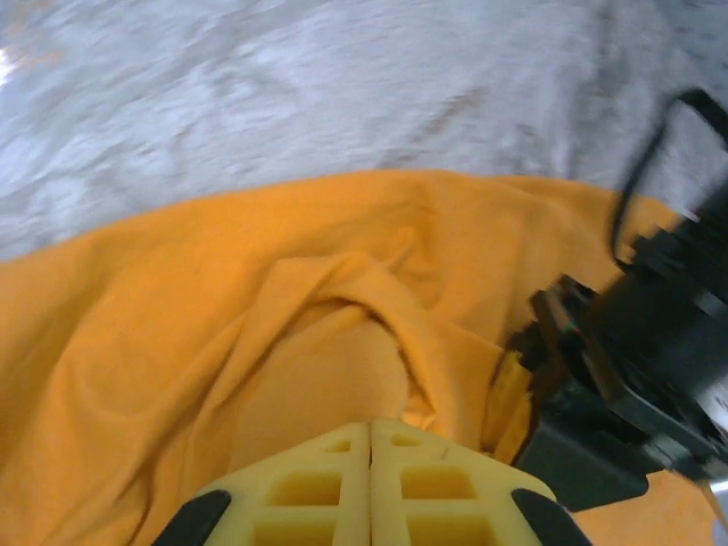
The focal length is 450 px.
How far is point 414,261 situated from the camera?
24.2cm

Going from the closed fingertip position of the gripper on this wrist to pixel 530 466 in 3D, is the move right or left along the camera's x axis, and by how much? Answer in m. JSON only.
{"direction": "right", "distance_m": 0.068}

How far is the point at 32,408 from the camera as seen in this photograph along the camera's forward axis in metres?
0.143

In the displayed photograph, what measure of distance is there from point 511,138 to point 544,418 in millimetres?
208

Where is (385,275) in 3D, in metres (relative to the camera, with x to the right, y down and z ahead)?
(0.009, 0.001, 0.207)

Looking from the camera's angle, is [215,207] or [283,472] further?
[215,207]

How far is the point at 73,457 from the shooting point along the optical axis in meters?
0.145

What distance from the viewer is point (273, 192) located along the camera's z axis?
200mm

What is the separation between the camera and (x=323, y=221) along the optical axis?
0.697ft

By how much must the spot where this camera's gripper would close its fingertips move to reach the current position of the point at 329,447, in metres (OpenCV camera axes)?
(-0.007, -0.005, -0.015)

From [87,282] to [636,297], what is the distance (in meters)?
0.204

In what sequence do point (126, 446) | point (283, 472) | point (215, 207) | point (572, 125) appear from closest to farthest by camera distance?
point (283, 472), point (126, 446), point (215, 207), point (572, 125)

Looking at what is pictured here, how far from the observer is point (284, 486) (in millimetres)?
71

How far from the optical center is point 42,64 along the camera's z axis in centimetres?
15.9

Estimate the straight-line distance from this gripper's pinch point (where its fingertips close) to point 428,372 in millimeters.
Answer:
105

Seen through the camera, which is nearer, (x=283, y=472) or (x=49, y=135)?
(x=283, y=472)

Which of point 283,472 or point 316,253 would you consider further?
point 316,253

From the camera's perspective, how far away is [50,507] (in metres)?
0.139

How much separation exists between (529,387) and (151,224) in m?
0.171

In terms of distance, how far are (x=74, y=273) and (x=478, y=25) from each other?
0.296 metres

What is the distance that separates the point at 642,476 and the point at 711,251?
92 mm

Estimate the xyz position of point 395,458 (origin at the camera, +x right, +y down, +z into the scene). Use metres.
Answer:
(0.005, 0.030, 0.073)

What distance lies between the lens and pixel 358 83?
241 mm

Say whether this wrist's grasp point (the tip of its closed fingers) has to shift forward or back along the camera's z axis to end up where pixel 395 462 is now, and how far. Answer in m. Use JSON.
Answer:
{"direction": "back", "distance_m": 0.021}

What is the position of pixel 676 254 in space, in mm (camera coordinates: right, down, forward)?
(116, -7, 165)

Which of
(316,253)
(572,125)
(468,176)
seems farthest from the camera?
(572,125)
